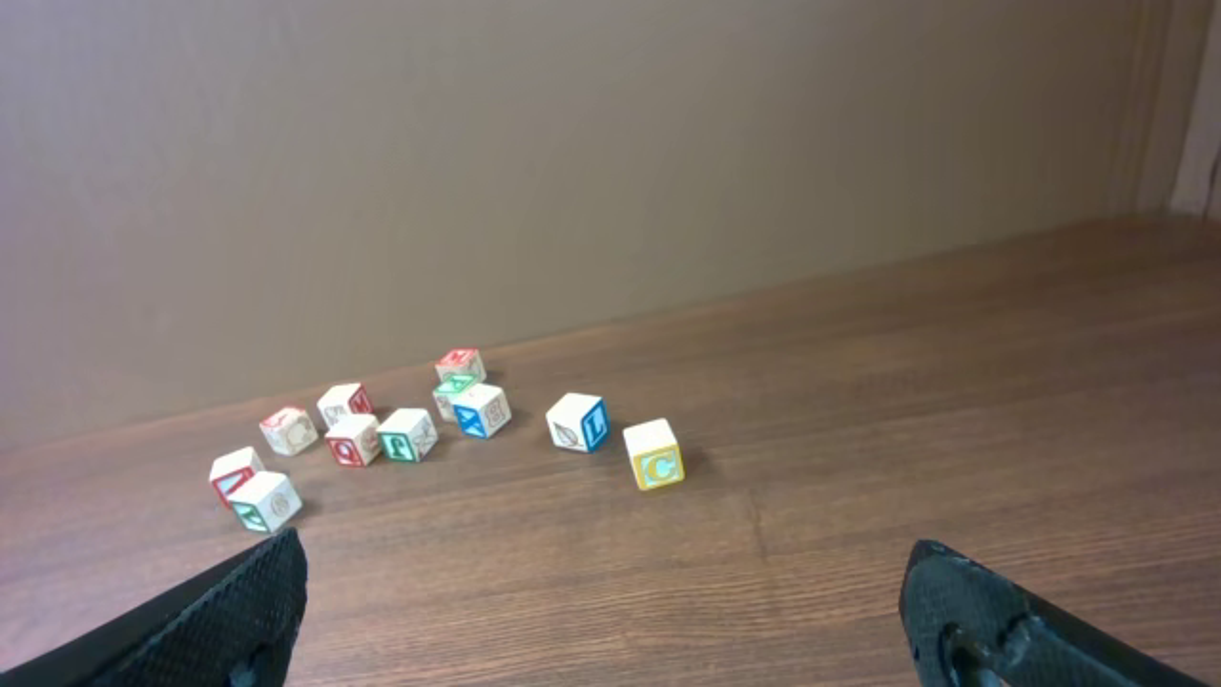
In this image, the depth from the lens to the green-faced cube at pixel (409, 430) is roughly 46.9 cm.
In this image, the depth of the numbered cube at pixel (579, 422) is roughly 42.9 cm.
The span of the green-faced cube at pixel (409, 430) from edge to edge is 4.3 cm.
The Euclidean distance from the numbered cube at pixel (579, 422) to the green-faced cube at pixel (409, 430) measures 13.7 cm.
